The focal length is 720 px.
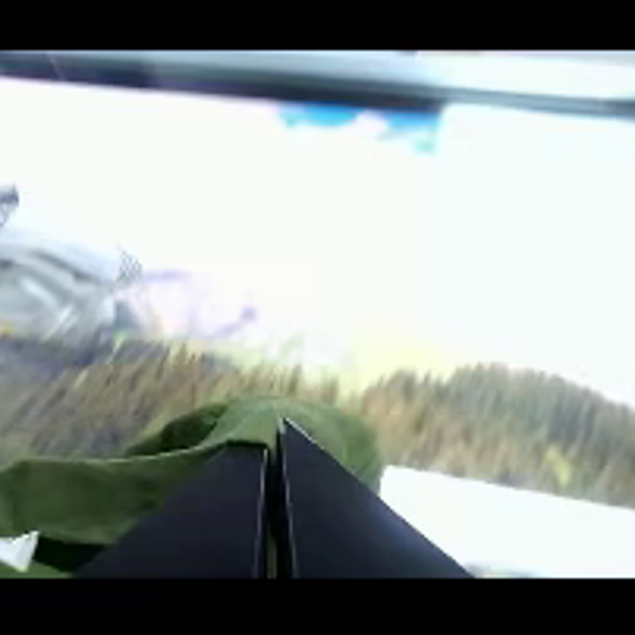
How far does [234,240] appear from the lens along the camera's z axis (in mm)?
806

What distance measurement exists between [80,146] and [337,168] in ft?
1.103

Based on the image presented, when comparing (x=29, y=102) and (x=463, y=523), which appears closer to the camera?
(x=463, y=523)

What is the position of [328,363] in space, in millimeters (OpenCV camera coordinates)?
(11, 45, 710)

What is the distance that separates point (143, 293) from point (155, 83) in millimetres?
335

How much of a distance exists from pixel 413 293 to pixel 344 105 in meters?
0.295

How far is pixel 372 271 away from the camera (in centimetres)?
76.7

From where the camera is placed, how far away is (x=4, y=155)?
36.22 inches

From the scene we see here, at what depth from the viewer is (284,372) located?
0.709 metres

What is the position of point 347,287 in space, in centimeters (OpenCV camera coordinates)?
(3.1, -3.1, 75.9)

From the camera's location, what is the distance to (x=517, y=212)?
794 mm

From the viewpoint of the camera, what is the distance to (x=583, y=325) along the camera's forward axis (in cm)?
71.0

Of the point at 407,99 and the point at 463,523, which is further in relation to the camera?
the point at 407,99

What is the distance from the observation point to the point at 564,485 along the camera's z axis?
0.621m

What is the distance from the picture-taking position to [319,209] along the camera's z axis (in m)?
0.821

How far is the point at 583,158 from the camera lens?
829 mm

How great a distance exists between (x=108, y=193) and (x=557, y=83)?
0.543 meters

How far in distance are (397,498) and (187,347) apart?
267 mm

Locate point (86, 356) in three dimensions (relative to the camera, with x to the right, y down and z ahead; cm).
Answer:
(-24.4, 4.1, 74.5)

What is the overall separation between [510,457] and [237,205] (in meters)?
0.411
